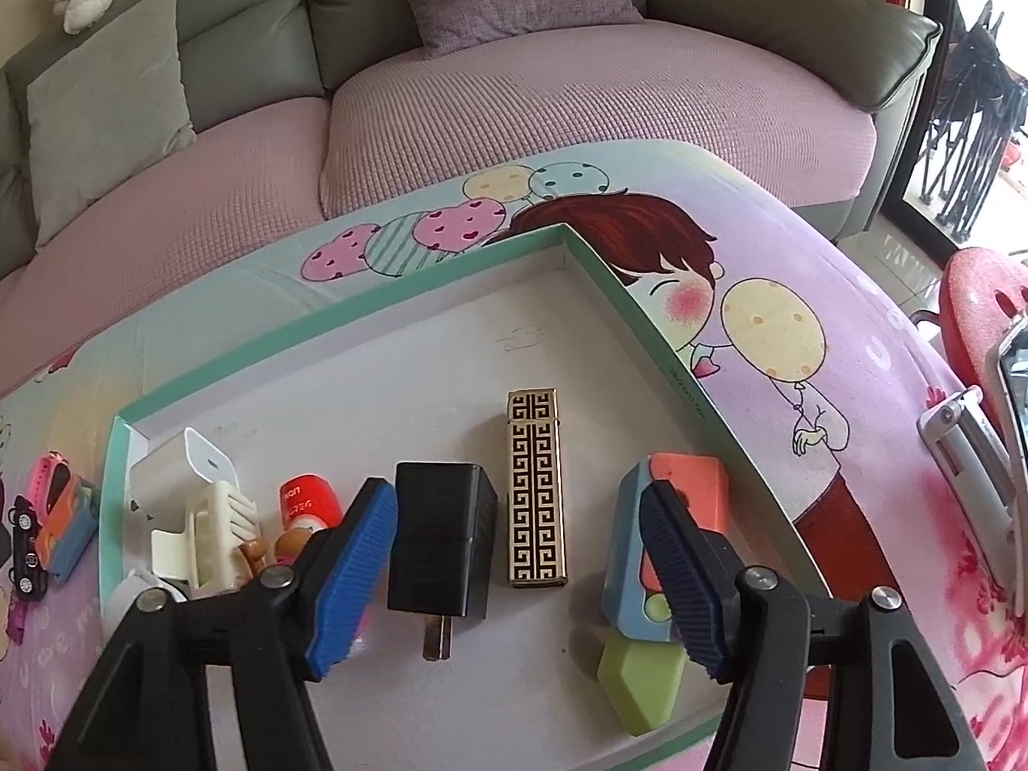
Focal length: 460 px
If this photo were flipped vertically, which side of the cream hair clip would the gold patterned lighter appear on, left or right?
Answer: right
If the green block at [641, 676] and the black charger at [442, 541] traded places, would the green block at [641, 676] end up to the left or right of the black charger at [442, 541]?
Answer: left
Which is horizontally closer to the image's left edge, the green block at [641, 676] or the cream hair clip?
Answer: the cream hair clip
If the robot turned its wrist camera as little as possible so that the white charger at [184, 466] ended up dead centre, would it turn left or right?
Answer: left
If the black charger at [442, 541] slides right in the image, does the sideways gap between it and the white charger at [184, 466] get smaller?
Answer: no
